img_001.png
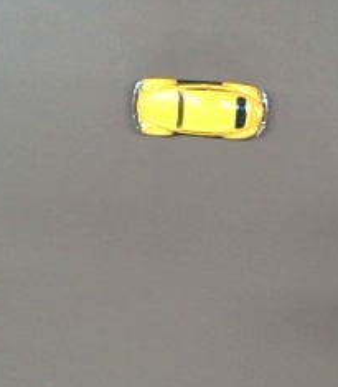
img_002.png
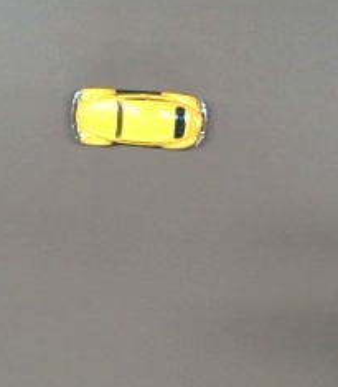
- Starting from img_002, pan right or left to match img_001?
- left
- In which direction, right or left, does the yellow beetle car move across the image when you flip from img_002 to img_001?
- right
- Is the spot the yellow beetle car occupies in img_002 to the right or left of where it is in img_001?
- left
